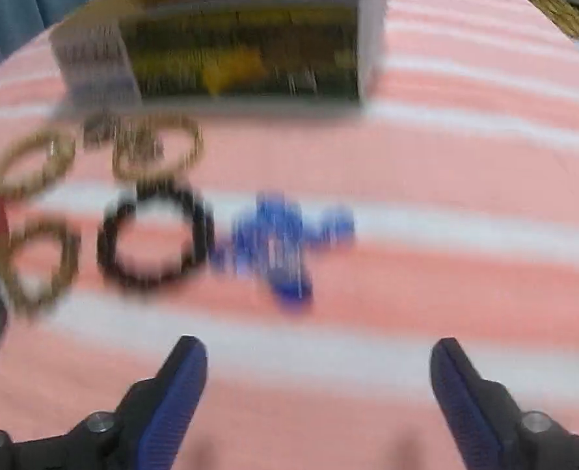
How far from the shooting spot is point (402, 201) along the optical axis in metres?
0.192

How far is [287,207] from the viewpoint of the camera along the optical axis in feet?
0.640

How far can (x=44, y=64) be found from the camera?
15.56 inches

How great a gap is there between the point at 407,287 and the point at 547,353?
67 millimetres

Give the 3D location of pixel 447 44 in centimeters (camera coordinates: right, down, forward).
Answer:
(14.3, -17.6, 31.7)

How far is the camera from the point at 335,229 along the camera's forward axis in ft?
0.603

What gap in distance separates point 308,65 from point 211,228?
124mm

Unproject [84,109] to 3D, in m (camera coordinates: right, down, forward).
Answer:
(-0.175, -0.105, 0.295)

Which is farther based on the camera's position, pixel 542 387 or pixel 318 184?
pixel 318 184

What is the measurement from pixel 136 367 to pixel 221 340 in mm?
38

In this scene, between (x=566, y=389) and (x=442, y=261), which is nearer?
(x=566, y=389)

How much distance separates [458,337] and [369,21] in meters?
0.185

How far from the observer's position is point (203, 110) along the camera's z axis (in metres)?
0.265

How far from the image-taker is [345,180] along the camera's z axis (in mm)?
206

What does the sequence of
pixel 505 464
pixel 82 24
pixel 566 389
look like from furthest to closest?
pixel 82 24 → pixel 566 389 → pixel 505 464

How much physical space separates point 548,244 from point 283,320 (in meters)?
0.131

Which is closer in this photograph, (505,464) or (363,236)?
(505,464)

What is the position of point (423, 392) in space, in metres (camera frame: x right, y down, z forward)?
(0.047, 0.057, 0.130)

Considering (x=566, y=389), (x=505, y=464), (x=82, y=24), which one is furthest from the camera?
(x=82, y=24)

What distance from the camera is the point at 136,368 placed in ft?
0.479

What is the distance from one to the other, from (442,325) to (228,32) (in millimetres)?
207

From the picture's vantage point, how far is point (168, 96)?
273mm

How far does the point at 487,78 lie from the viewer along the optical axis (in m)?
0.272
